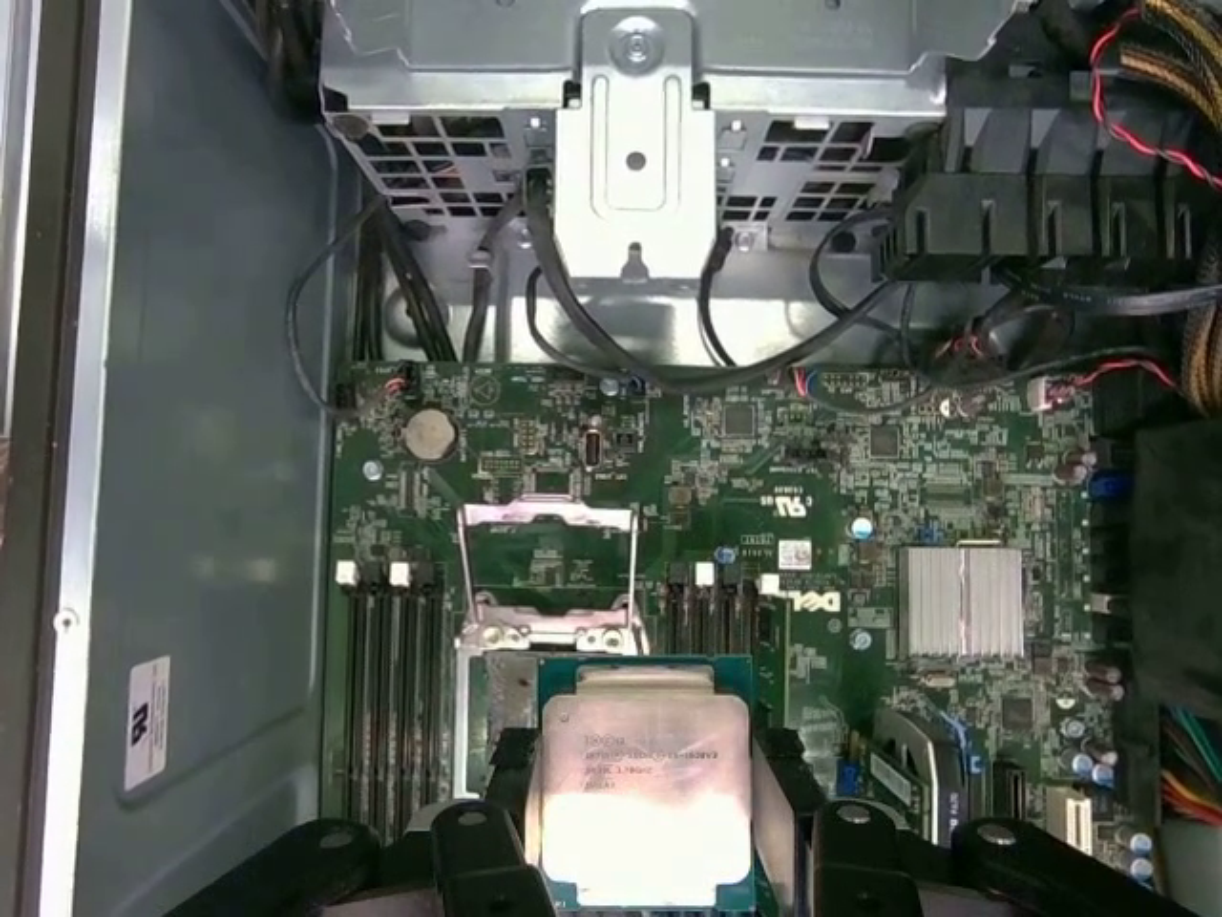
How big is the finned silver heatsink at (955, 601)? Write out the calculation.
Actual size ~ 4.7 cm
Edge pixels: (900, 601), (1022, 601)
Size in the image = 1022 - 900 = 122 px
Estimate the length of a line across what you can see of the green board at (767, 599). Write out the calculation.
Actual size ~ 29.8 cm
Edge pixels: (329, 599), (1085, 599)
Size in the image = 1085 - 329 = 756 px
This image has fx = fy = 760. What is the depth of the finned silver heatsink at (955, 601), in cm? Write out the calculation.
Distance = focal length * actual size / size in the image = 760 * 4.7 / 122 = 29.3 cm
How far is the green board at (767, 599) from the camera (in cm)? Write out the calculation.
Distance = focal length * actual size / size in the image = 760 * 29.8 / 756 = 30.0 cm
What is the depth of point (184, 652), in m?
0.205
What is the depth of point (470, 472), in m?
0.303
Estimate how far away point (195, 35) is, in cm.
19.8
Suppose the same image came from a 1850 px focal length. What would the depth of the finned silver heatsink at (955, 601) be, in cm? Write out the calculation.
Distance = focal length * actual size / size in the image = 1850 * 4.7 / 122 = 71.3 cm
